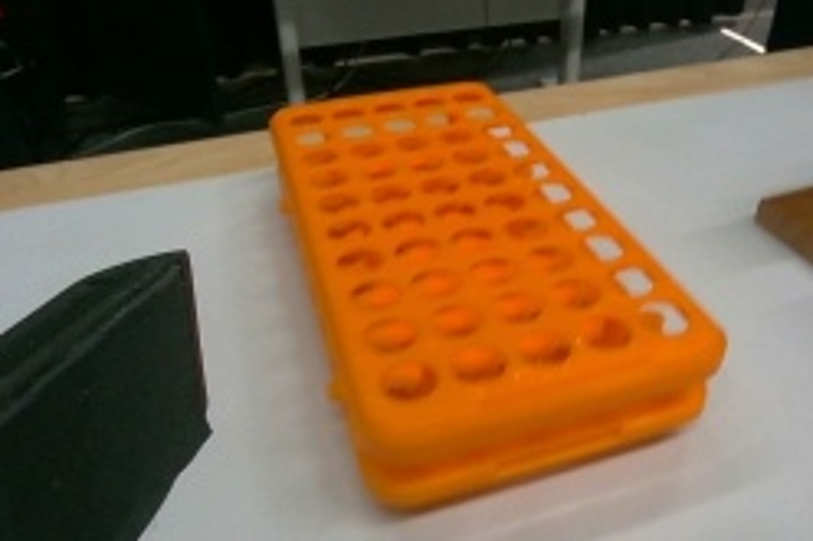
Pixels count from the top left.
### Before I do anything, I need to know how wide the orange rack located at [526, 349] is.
12.3 cm

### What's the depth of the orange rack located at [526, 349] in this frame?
23.5 cm

